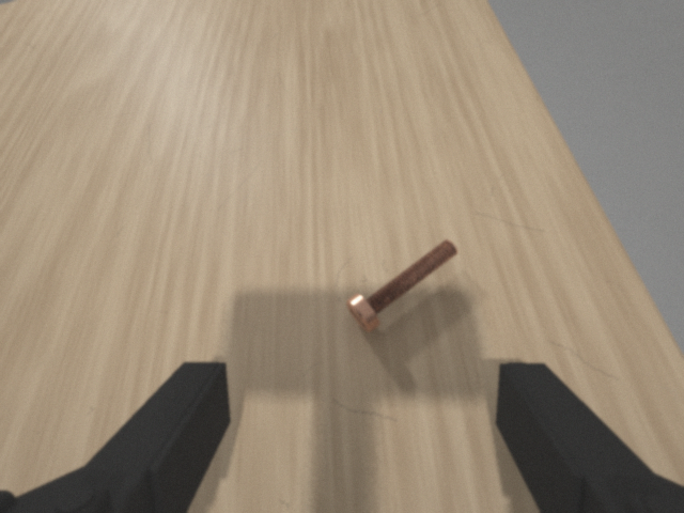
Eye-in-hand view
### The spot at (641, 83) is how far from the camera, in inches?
43.2 in.

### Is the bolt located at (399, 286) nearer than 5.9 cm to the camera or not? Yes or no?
No.

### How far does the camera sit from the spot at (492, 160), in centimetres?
16.3 cm.

